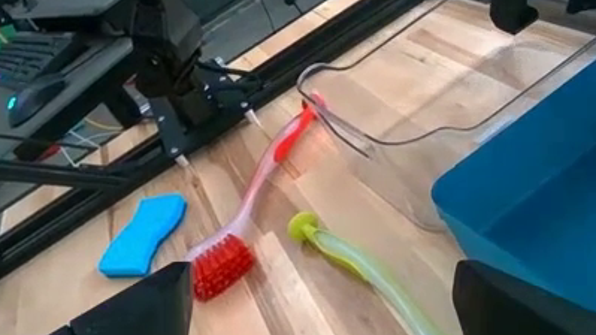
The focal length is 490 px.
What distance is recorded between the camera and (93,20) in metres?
0.927

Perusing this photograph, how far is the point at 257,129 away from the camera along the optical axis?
61.8 cm

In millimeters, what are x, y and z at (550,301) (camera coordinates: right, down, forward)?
(44, 23, 83)

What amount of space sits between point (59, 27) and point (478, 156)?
39.32 inches

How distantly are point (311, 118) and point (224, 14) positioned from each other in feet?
10.682

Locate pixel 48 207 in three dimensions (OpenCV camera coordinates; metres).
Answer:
(-0.350, 0.056, 0.667)

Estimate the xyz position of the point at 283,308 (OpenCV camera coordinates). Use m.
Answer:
(-0.012, 0.117, 0.394)

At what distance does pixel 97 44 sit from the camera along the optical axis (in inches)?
37.26

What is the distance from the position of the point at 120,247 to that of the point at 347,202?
26.1cm

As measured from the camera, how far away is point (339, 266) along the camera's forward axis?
402mm

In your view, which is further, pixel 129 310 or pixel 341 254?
pixel 341 254

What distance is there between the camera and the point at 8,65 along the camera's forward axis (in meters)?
1.074

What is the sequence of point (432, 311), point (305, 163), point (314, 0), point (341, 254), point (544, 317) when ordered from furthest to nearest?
point (314, 0), point (305, 163), point (341, 254), point (432, 311), point (544, 317)

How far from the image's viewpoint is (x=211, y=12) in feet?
11.804

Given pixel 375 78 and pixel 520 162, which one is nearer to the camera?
pixel 520 162

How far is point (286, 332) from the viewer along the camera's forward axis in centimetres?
37.6

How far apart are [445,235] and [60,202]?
1.708 ft

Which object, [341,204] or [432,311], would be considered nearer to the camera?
[432,311]

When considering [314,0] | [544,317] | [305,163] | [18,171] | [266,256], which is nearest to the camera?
[544,317]

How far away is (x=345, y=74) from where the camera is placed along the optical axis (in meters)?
0.625

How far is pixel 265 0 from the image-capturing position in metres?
3.439

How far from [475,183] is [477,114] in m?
0.143

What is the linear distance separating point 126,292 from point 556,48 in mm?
512
